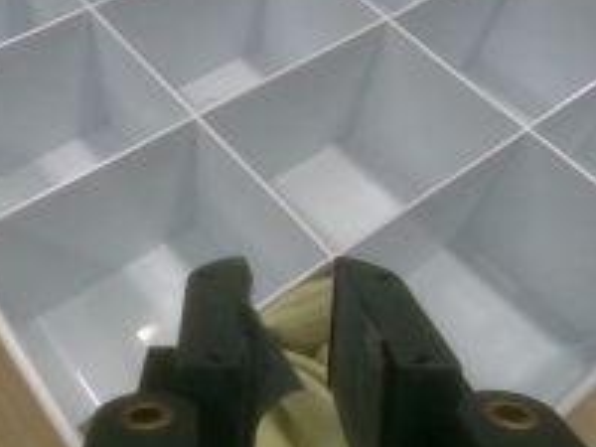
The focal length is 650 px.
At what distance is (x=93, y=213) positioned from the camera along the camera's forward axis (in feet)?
0.613

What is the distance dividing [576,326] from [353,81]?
0.112 meters

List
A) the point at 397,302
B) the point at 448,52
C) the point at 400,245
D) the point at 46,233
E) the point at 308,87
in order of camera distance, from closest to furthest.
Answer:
the point at 397,302, the point at 46,233, the point at 400,245, the point at 308,87, the point at 448,52

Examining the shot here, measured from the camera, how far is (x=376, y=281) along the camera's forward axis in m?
0.099

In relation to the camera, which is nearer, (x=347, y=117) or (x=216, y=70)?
(x=347, y=117)

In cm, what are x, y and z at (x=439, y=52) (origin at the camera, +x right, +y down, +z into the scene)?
(5.5, -6.7, 26.9)

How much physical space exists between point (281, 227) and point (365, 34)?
0.082m

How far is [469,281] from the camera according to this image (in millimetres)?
235

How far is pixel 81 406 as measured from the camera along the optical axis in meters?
0.191

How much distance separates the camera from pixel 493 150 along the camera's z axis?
0.651ft

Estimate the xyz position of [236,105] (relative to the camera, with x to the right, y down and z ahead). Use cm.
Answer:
(-1.9, -3.6, 20.2)

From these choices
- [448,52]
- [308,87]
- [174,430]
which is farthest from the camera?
[448,52]

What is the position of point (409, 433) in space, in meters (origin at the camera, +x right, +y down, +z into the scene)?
(0.013, 0.025, 0.077)

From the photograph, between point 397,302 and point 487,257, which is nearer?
point 397,302

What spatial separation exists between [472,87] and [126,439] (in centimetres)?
17.8

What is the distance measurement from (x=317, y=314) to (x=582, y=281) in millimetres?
99

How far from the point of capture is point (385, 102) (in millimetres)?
245

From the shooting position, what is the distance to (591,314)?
215mm

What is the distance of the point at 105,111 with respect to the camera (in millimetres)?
247

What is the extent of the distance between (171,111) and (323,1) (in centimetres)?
8.0

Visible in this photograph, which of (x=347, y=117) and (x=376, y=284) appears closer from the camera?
(x=376, y=284)

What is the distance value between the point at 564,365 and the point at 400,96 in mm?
106

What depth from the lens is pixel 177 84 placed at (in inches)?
10.61
